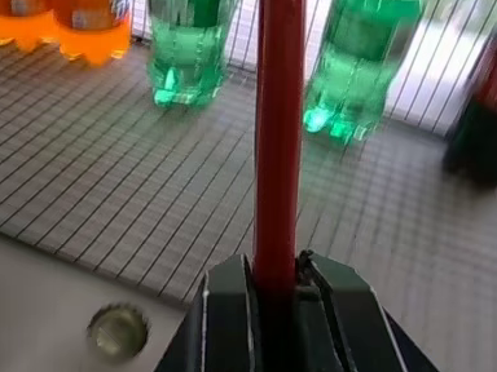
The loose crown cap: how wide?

Just about 29 mm.

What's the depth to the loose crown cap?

Somewhere near 242 mm.

